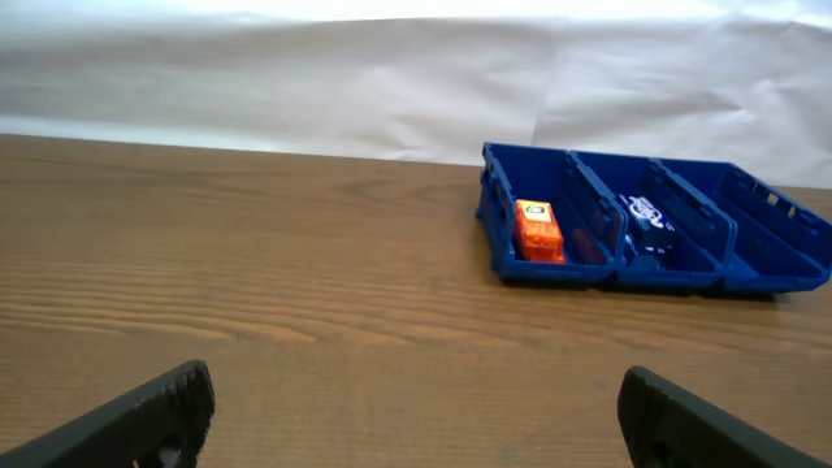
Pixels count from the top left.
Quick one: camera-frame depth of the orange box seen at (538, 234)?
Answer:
15.5 inches
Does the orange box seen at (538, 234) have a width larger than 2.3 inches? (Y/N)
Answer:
N
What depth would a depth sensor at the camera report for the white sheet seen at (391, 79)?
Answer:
22.1 inches
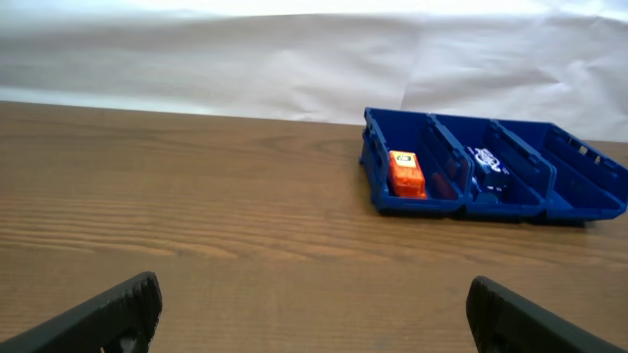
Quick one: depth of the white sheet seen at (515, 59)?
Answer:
21.8 inches
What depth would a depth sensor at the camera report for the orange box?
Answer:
15.5 inches
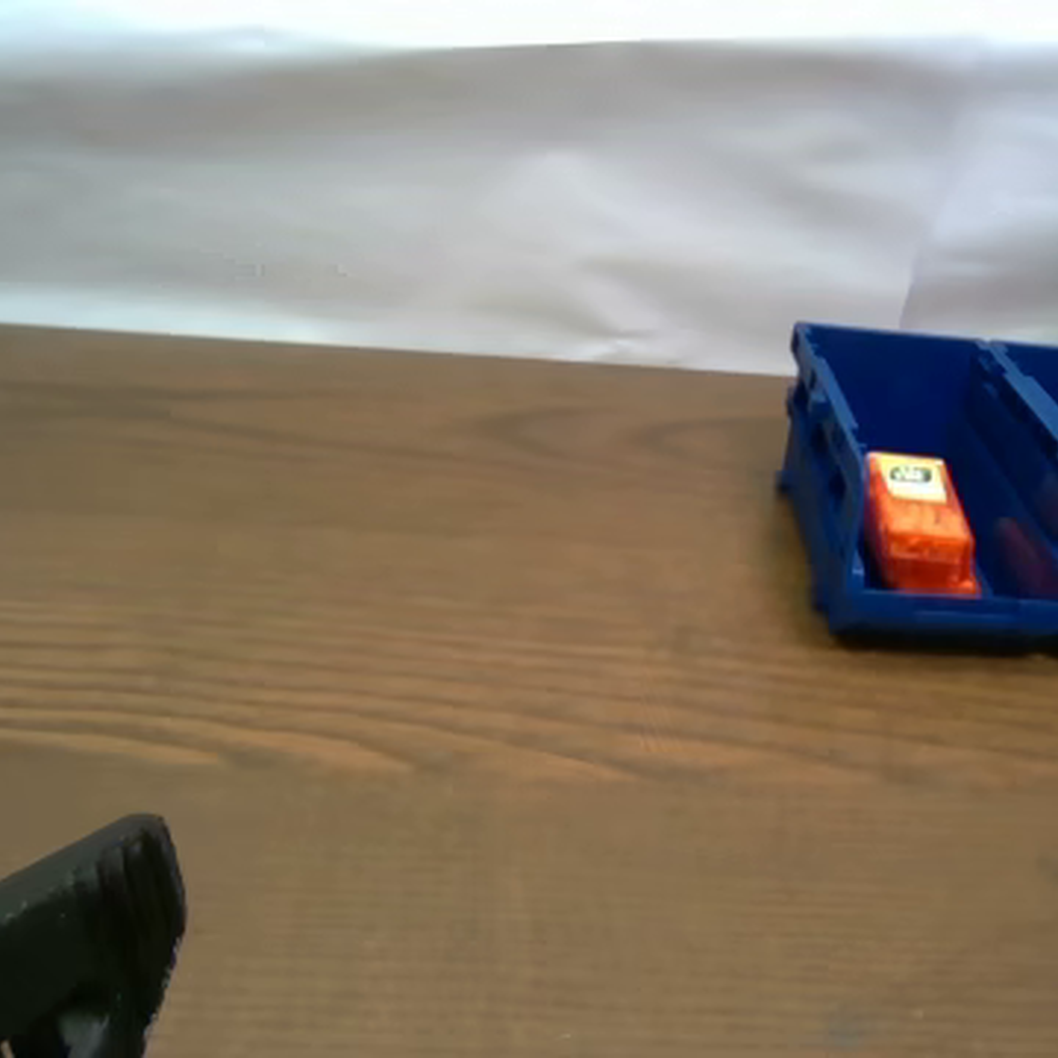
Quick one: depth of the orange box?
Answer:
15.5 inches
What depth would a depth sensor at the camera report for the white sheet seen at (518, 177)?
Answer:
22.1 inches
